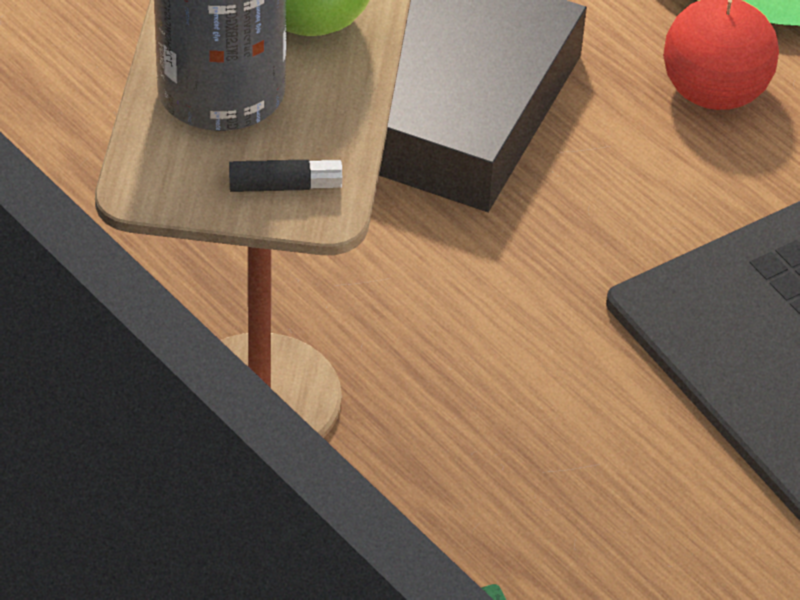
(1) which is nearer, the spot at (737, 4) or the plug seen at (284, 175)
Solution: The plug seen at (284, 175)
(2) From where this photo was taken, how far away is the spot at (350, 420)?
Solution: 1.47 metres
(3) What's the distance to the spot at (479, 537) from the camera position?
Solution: 1.42 metres
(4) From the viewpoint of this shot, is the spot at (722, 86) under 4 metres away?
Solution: Yes
